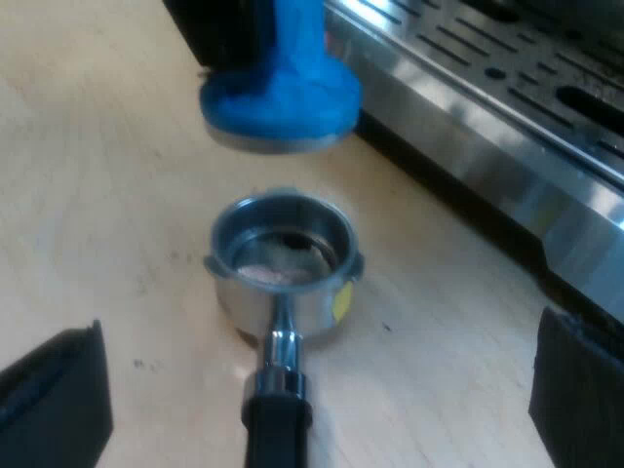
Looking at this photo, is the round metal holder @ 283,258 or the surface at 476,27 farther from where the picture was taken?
In terms of distance to the camera, between the round metal holder @ 283,258 and the surface at 476,27 the larger belongs to the surface at 476,27.
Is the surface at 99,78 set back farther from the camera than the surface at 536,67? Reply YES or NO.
YES.
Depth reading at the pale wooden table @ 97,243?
The pale wooden table @ 97,243 sits 28.8 cm from the camera.
